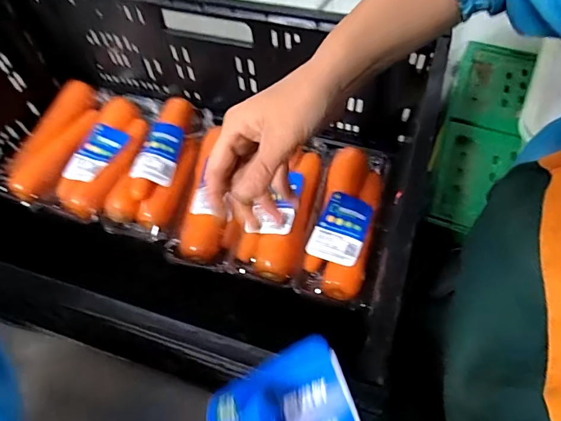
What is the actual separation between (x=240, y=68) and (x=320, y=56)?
0.298m

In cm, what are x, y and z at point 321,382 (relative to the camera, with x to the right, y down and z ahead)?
(1.9, 7.8, 18.8)

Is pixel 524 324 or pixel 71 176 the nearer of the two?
pixel 524 324

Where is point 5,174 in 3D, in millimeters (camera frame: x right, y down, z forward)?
(-414, -54, 624)

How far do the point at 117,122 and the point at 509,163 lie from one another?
59.4 cm

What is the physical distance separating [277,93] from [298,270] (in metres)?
0.264

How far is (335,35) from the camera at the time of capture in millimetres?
304

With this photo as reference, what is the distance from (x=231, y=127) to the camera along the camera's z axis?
307 mm

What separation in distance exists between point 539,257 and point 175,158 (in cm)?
48.2

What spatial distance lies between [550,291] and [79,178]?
571 millimetres

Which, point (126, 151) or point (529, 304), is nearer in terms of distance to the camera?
point (529, 304)

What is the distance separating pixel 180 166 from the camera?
0.596 metres

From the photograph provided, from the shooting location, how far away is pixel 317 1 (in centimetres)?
79.5

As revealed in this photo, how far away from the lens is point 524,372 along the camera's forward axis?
212 mm

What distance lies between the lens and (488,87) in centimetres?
68.6

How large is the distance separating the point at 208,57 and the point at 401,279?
436 mm

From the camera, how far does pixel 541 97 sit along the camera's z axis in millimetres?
540

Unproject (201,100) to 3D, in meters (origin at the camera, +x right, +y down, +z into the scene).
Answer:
(-0.126, -0.176, 0.661)

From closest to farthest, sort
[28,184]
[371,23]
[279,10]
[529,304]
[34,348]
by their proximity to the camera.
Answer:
[529,304]
[371,23]
[279,10]
[34,348]
[28,184]

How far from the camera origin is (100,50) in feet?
2.144

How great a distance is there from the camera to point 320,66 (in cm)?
29.9

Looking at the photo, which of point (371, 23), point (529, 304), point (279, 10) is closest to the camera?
point (529, 304)

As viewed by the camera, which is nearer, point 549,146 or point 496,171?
point 549,146
